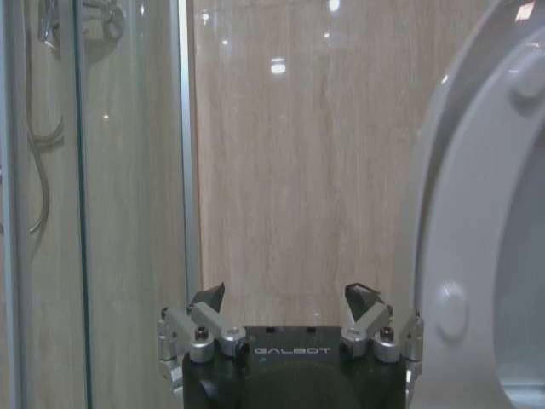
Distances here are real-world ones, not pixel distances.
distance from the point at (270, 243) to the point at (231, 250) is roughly 4.1 inches
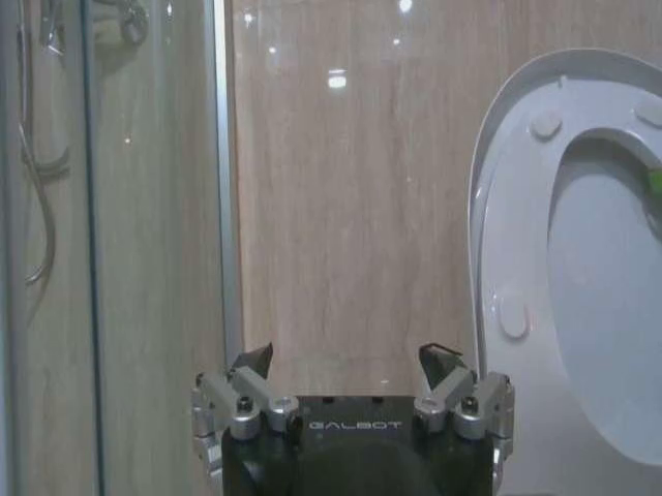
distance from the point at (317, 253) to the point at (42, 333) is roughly 18.2 inches
